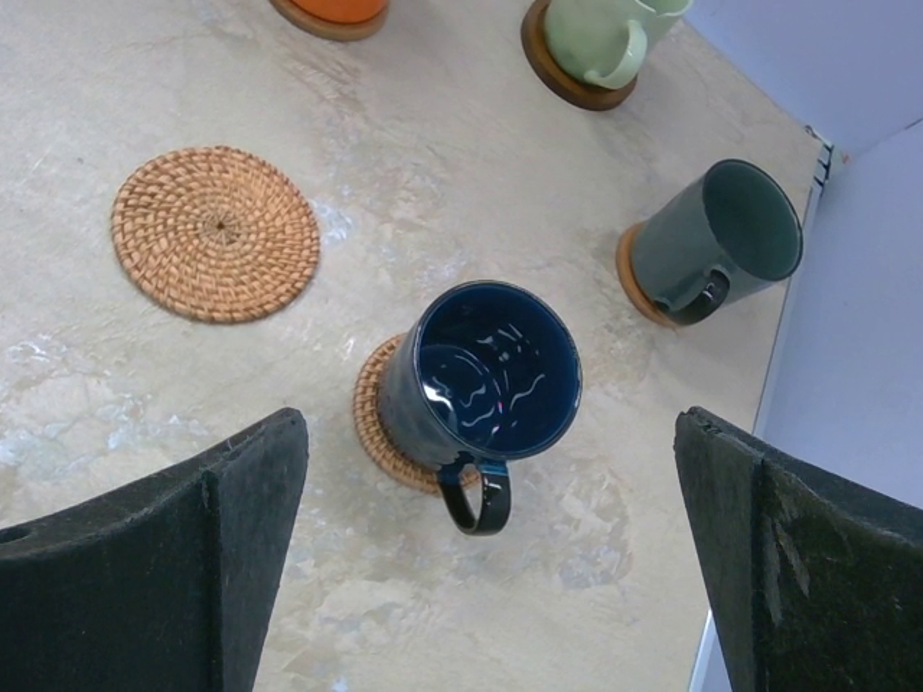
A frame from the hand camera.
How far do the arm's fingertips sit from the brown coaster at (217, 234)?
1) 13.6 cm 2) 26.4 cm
2
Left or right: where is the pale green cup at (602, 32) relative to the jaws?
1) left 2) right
2
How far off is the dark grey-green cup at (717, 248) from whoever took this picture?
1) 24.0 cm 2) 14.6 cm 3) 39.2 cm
3
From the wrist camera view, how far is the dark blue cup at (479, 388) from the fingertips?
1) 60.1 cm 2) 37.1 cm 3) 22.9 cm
3
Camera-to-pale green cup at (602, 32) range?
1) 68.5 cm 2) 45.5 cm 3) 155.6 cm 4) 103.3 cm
2
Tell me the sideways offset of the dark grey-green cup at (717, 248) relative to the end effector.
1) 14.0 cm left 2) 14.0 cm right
2
